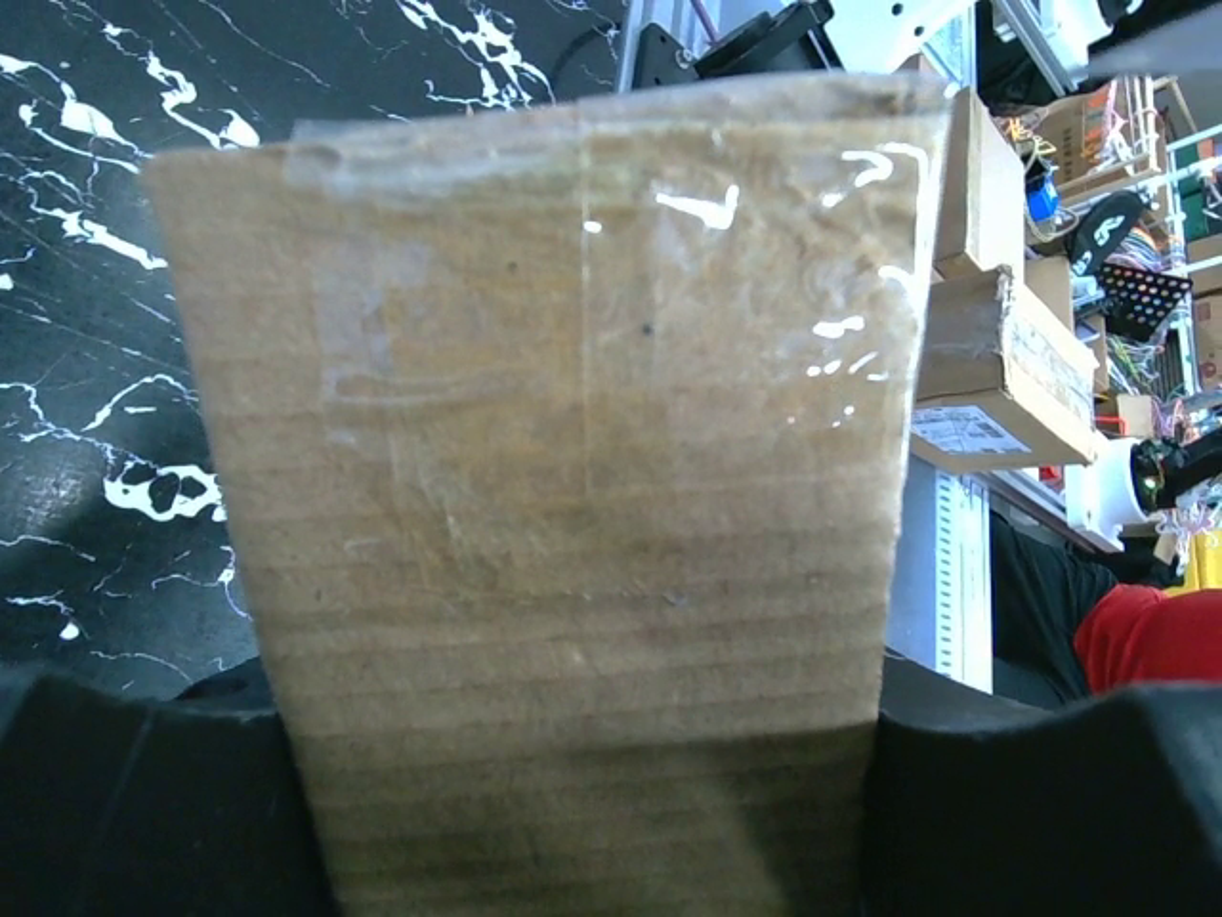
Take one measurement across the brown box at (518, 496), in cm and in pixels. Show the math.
True span ≈ 5.0 cm
Endpoints: (225, 500), (899, 493)
Span in pixels = √((899 - 225)² + (500 - 493)²) = 674 px
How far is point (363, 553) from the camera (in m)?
0.055
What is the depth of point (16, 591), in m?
0.273
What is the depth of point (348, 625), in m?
0.057
